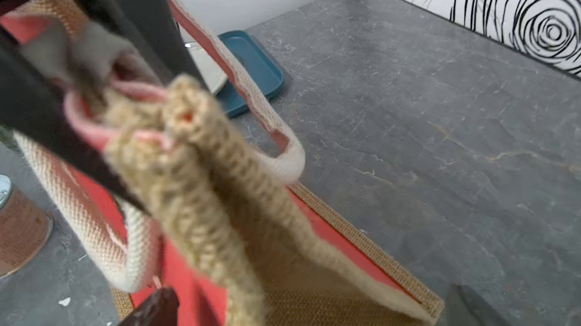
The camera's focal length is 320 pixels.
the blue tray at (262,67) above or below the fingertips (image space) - above
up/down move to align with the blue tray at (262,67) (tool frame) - down by 7.3 centimetres
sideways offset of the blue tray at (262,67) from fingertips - left by 8.4 centimetres
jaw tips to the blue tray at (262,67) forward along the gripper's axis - 42.2 centimetres
